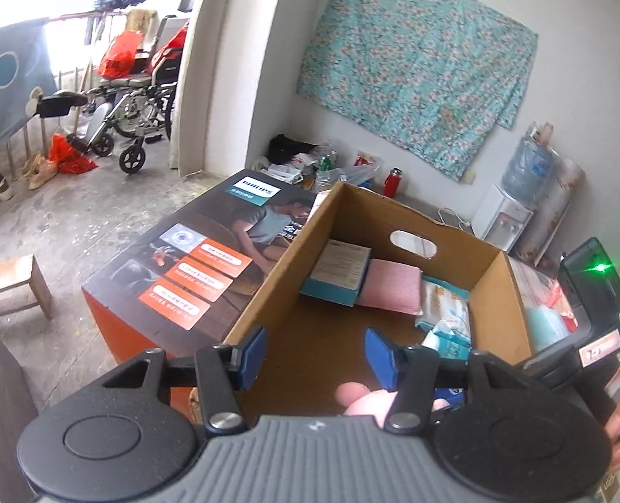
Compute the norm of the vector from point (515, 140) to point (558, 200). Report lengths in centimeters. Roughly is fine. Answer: about 48 centimeters
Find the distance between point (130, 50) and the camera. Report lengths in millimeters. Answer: about 1585 millimeters
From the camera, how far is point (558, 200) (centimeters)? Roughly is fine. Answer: about 145 centimeters
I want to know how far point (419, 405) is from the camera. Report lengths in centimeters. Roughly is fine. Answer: about 6 centimeters
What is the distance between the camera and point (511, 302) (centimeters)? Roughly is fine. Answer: about 33 centimeters
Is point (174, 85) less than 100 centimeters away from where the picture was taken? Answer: no
